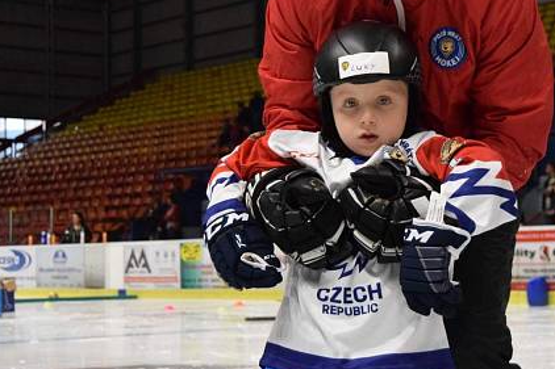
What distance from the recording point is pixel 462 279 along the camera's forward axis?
2705mm

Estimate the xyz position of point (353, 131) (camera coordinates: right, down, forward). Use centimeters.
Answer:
(17, -12, 263)

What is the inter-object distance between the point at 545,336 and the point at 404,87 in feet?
25.2

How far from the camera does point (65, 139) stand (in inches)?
1453

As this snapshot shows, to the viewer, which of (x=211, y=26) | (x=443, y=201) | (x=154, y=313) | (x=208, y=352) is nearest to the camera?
(x=443, y=201)

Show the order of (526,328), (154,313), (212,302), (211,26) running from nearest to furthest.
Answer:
(526,328) → (154,313) → (212,302) → (211,26)

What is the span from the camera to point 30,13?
4024 centimetres

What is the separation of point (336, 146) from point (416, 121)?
21 centimetres

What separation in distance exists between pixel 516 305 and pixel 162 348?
766 cm

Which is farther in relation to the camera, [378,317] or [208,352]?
[208,352]

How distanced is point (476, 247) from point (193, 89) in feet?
109

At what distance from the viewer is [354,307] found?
8.40 feet

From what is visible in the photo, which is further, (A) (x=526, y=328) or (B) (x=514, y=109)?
(A) (x=526, y=328)

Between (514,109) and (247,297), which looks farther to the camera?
(247,297)

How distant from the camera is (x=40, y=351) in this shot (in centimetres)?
942

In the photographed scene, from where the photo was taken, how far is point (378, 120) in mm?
2617

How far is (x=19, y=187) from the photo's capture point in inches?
1326

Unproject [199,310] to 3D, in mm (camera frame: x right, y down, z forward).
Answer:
(-1100, 1774, 16205)

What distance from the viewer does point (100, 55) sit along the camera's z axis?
41769 mm

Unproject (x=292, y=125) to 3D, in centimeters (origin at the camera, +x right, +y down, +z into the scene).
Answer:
(4, -14, 279)

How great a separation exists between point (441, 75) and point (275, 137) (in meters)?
0.44

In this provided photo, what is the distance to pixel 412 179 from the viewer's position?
8.23 feet

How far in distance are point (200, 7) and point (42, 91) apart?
6525 millimetres
